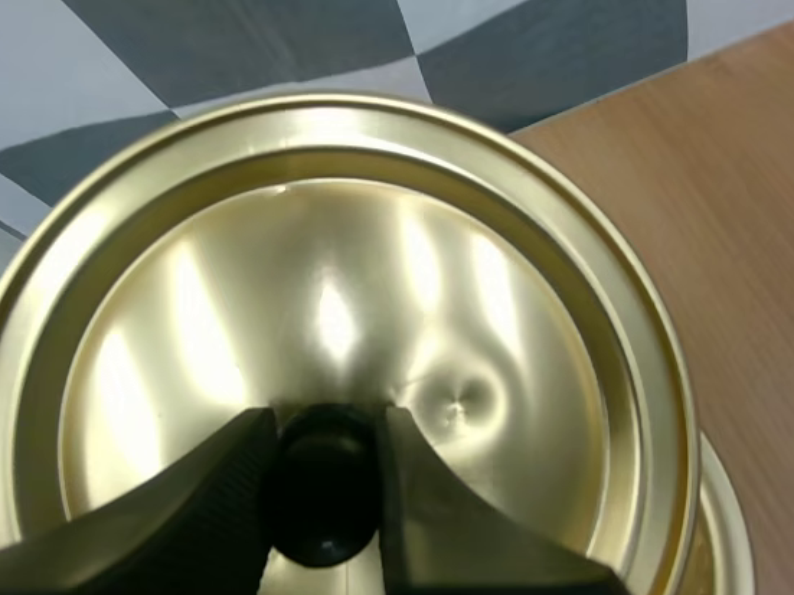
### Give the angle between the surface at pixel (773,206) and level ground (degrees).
approx. 0°

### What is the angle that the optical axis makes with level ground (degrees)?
approx. 60°

